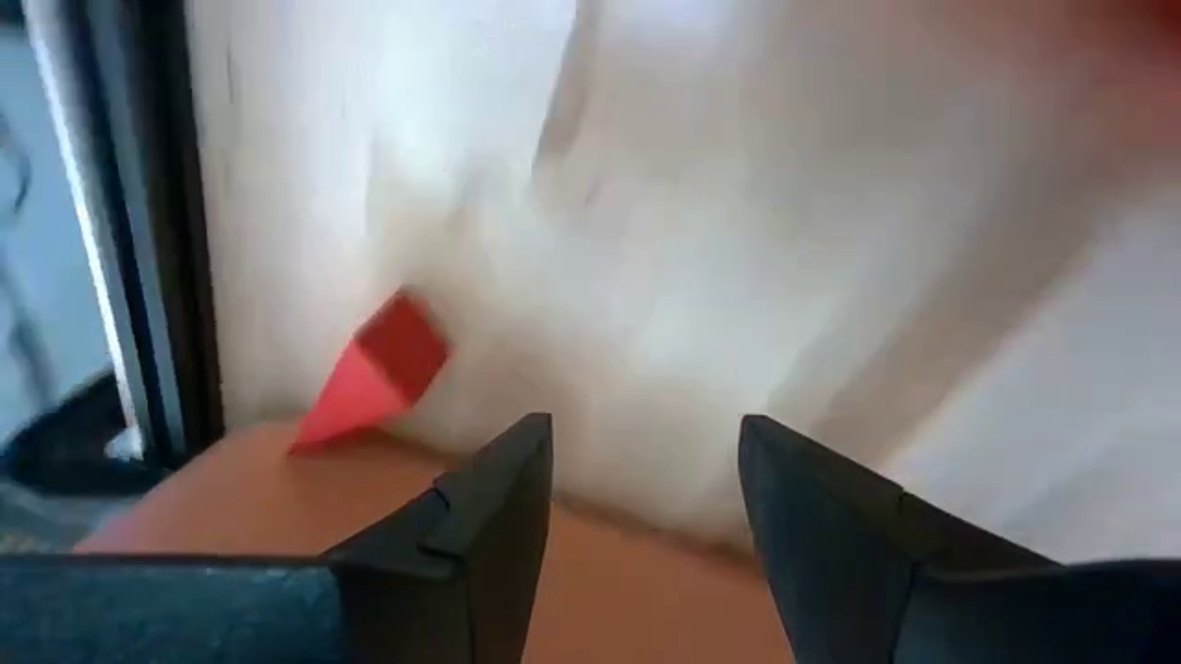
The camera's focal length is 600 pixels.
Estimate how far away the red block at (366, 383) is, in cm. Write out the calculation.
Actual size ≈ 2.4 cm
Endpoints: (336, 363), (407, 411)
Apparent size = √((407 - 336)² + (411 - 363)²) = 86 px
Distance from the camera = focal length · actual size / apparent size = 600 · 2.4 / 86 = 16.7 cm
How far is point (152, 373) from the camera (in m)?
0.206
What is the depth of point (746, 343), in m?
0.171
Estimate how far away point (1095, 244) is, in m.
0.135
